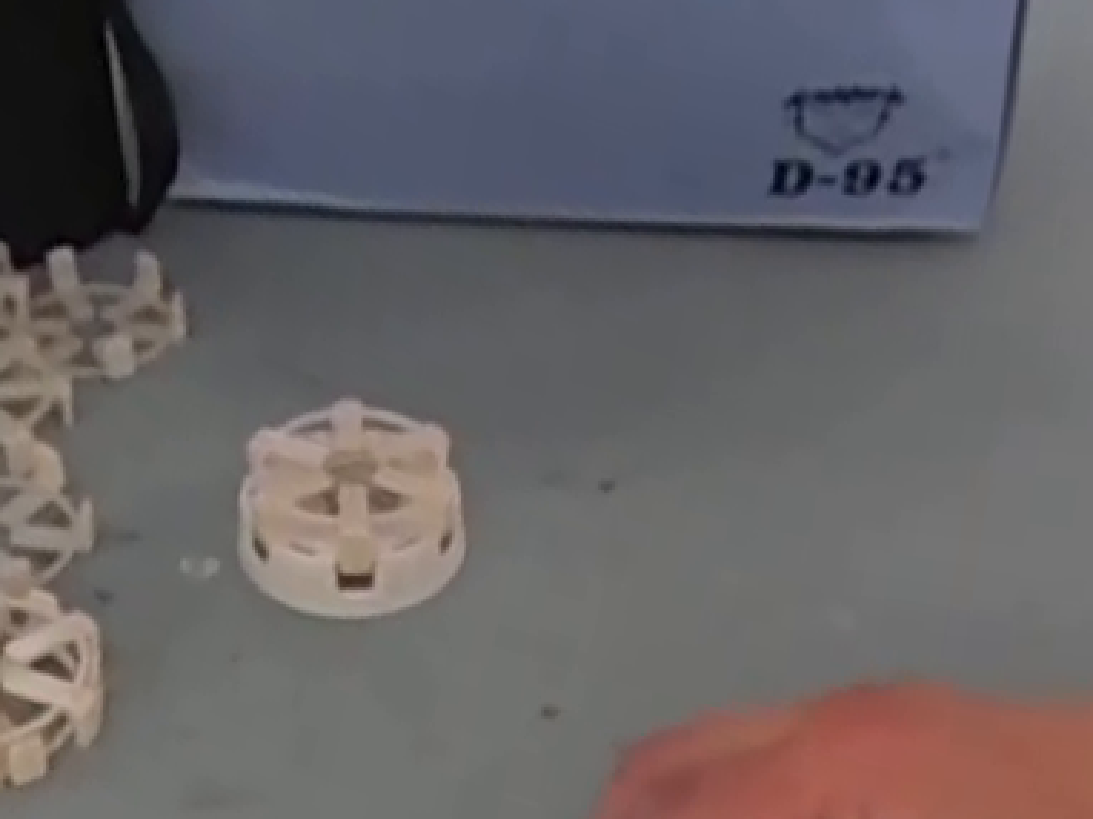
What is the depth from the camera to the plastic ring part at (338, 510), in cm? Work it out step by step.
Edges: (238, 513), (464, 513)
Real size parallel to the image plane ≈ 6.8 cm
Apparent size = 464 - 238 = 226 px
Focal length ≈ 1720 px
Depth = focal length * real size / apparent size = 1720 * 6.8 / 226 = 51.8 cm
